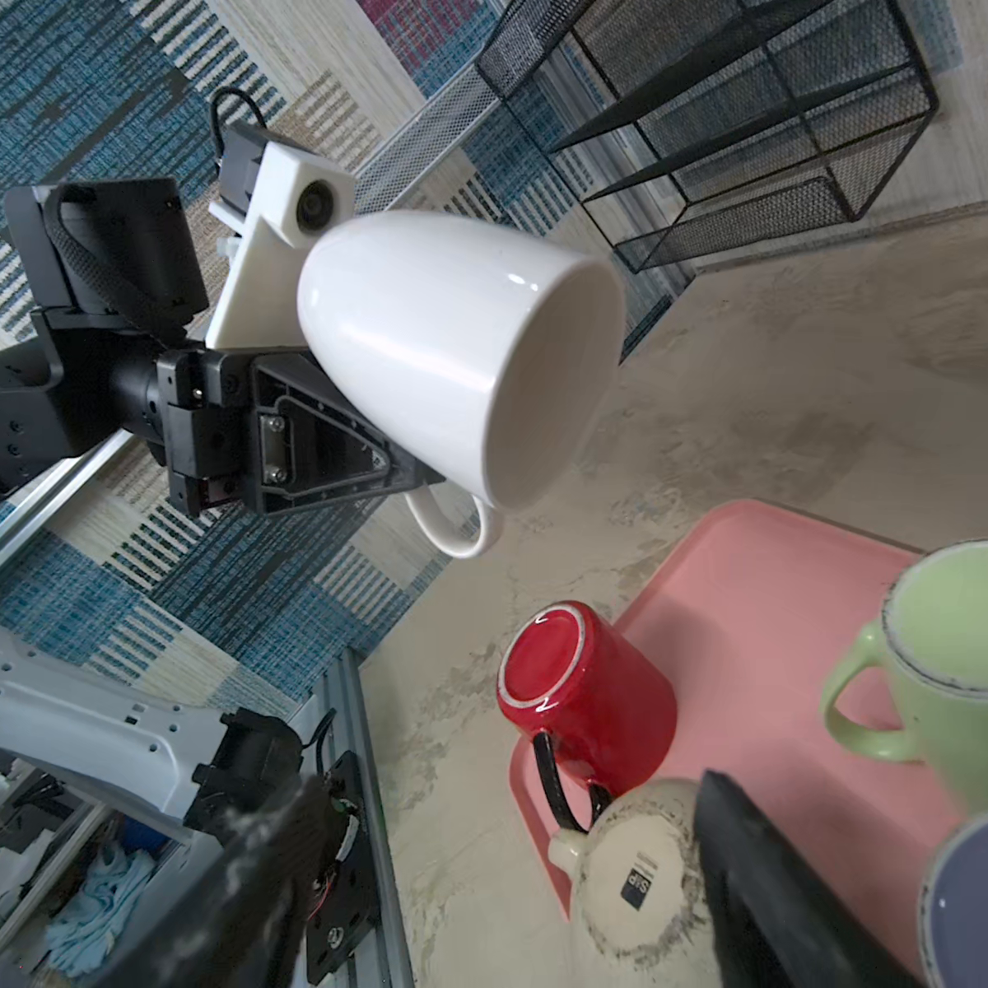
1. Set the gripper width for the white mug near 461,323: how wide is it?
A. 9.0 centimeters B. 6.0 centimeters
A
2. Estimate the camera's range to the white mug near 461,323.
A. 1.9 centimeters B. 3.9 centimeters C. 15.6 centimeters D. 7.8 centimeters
C
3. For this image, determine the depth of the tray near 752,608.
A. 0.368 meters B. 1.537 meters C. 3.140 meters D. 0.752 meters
A
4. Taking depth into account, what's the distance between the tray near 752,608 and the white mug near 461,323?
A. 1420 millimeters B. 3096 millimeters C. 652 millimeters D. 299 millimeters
D
